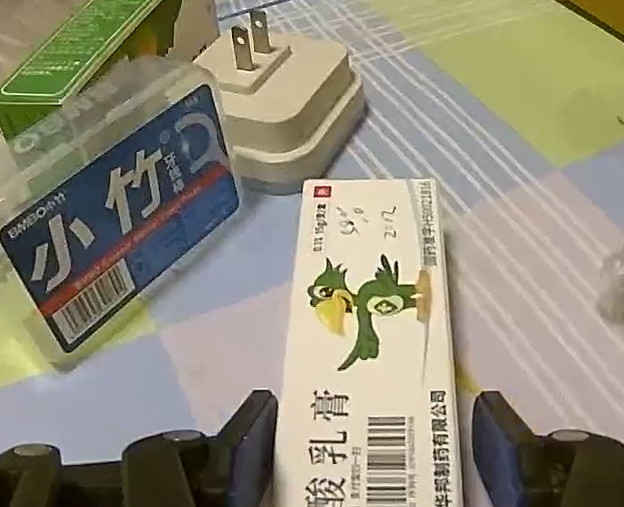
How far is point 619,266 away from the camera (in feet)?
0.594

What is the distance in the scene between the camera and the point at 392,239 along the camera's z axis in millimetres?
174

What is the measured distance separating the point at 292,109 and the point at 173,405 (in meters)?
0.101

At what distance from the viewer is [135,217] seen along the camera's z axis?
0.608 ft

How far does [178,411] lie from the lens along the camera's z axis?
0.585ft

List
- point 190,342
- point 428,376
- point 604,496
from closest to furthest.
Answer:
1. point 604,496
2. point 428,376
3. point 190,342

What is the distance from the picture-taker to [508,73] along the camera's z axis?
0.898 feet

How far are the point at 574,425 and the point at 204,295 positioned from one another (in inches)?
4.45

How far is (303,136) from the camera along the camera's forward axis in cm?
22.3

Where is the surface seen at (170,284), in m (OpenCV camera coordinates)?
(-0.044, 0.010, 0.209)

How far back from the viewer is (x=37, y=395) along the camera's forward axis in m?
0.185

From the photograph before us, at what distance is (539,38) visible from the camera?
29.1 centimetres

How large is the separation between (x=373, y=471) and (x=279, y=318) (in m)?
0.074

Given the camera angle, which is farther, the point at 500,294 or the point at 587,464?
the point at 500,294

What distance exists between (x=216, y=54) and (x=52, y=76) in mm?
69

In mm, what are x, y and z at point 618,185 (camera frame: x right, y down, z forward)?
(108, -24, 223)

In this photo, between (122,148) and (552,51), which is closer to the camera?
(122,148)

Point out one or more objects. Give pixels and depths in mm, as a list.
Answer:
- long white ointment box (377,325): 156 mm
- white plug adapter (286,115): 217 mm
- blue floss case (121,234): 183 mm
